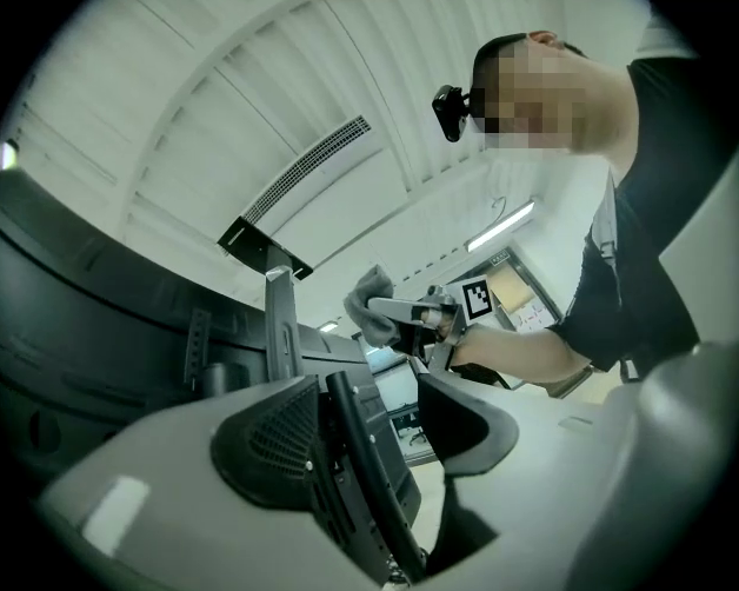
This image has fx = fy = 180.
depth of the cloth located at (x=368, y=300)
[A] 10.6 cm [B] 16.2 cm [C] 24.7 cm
[C] 24.7 cm
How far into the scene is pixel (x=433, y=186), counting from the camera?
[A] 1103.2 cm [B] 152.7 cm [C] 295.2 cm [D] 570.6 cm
[B] 152.7 cm
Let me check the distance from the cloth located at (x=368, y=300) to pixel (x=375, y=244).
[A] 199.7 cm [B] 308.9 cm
[A] 199.7 cm
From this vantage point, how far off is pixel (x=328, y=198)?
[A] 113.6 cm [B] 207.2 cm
[A] 113.6 cm
